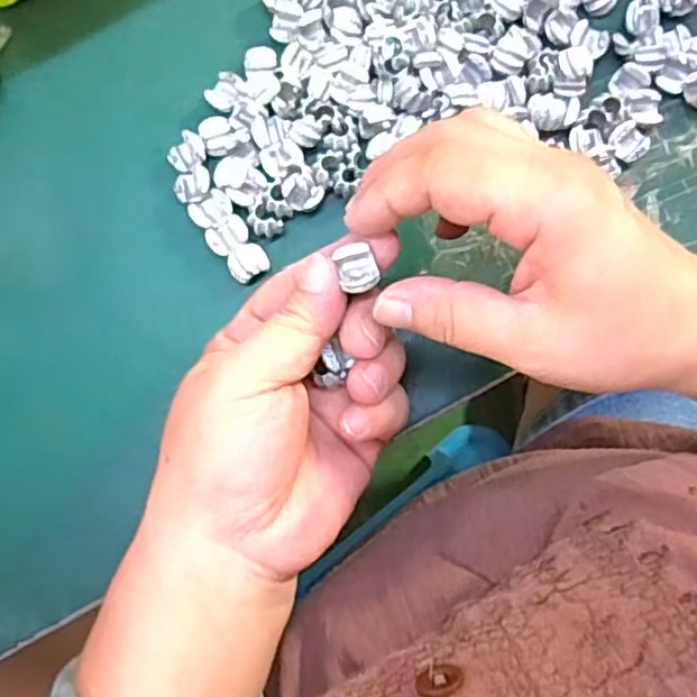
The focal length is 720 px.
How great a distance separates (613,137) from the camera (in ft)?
0.981

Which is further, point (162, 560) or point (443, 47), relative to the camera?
point (443, 47)

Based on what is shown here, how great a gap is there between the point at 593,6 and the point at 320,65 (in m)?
0.128

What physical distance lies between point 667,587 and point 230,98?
25.3 cm

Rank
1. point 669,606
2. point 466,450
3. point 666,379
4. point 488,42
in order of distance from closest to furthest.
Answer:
point 669,606
point 666,379
point 488,42
point 466,450

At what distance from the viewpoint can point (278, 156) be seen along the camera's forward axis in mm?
307

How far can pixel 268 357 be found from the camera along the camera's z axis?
23.1 centimetres

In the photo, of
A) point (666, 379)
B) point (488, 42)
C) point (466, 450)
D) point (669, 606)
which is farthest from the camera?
point (466, 450)

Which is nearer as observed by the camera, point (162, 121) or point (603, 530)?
point (603, 530)

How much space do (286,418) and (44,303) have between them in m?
0.147

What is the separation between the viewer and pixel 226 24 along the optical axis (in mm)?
327

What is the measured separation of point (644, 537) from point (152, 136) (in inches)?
10.09

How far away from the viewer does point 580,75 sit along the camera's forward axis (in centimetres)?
30.2

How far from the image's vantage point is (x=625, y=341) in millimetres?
208

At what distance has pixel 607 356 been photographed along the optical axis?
0.688ft

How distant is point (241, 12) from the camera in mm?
327

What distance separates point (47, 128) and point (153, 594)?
21.2 cm

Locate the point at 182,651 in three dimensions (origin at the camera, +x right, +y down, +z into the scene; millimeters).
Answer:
(-50, 92, 229)

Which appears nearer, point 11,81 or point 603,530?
point 603,530

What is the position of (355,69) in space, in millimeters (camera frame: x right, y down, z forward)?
(3, -122, 306)

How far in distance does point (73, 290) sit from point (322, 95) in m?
0.136

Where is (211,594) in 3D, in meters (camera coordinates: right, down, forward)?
(-0.042, 0.076, 0.231)

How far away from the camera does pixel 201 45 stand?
0.328m
